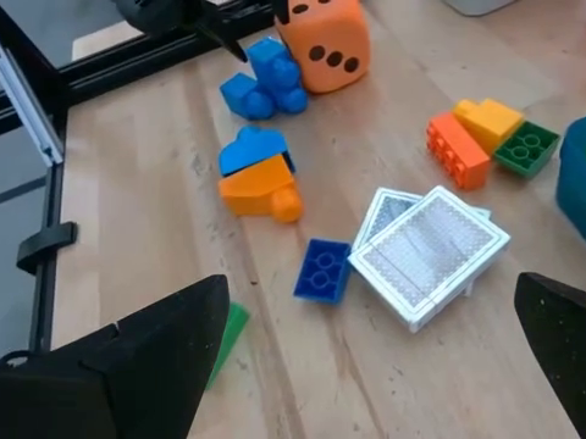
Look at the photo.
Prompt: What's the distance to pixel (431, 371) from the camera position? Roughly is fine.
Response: 10 inches.

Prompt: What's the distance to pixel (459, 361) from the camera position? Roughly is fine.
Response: 10 inches.

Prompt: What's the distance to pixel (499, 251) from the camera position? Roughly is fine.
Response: 10 inches.

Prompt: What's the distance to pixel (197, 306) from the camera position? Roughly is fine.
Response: 3 inches.

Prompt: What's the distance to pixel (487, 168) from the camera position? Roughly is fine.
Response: 12 inches.

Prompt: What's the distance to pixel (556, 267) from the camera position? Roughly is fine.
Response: 10 inches.

